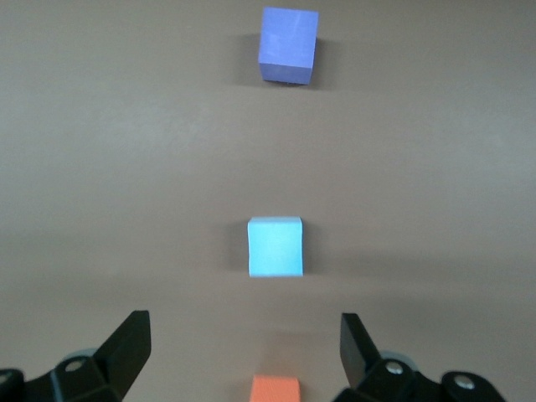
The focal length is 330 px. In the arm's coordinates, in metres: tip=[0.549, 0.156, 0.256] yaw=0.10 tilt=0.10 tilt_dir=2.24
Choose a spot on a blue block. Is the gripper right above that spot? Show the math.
Blue block: pixel (275, 246)
Where the gripper would land: (268, 249)
Gap right in the image ≈ 0.008 m
Gap up in the image ≈ 0.003 m
Image right, in the arm's axes = (cos(yaw), sin(yaw)) = (cos(0.10), sin(0.10)) = (0.995, 0.100)
Image up, in the arm's axes = (-sin(yaw), cos(yaw)) = (-0.100, 0.995)
Move = gap right · image right + gap up · image up = 0.008 · (0.995, 0.100) + 0.003 · (-0.100, 0.995) = (0.008, 0.004) m
Goal = tip + move = (0.549, 0.156) + (0.008, 0.004) = (0.557, 0.160) m
Length of the move = √(0.008² + 0.004²) = 0.009 m
Lined up (within 0.02 m)? 0.009 < 0.02, so yes
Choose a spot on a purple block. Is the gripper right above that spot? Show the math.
Purple block: pixel (289, 45)
Where the gripper would land: (268, 249)
Gap right in the image ≈ 0.027 m
Gap up in the image ≈ 0.222 m
Image right, in the arm's axes = (cos(yaw), sin(yaw)) = (cos(0.10), sin(0.10)) = (0.995, 0.100)
Image up, in the arm's axes = (-sin(yaw), cos(yaw)) = (-0.100, 0.995)
Move = gap right · image right + gap up · image up = 0.027 · (0.995, 0.100) + 0.222 · (-0.100, 0.995) = (0.005, 0.224) m
Goal = tip + move = (0.549, 0.156) + (0.005, 0.224) = (0.554, 0.380) m
Length of the move = √(0.005² + 0.224²) = 0.224 m
Lined up (within 0.02 m)? 0.224 ≥ 0.02, so no
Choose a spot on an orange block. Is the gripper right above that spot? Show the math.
Orange block: pixel (275, 389)
Where the gripper would land: (268, 249)
Gap right in the image ≈ 0.004 m
Gap up in the image ≈ -0.188 m
Image right, in the arm's axes = (cos(yaw), sin(yaw)) = (cos(0.10), sin(0.10)) = (0.995, 0.100)
Image up, in the arm's axes = (-sin(yaw), cos(yaw)) = (-0.100, 0.995)
Move = gap right · image right + gap up · image up = 0.004 · (0.995, 0.100) + (-0.188) · (-0.100, 0.995) = (0.023, -0.187) m
Goal = tip + move = (0.549, 0.156) + (0.023, -0.187) = (0.572, -0.031) m
Length of the move = √(0.023² + (-0.187)²) = 0.188 m
Lined up (within 0.02 m)? 0.188 ≥ 0.02, so no
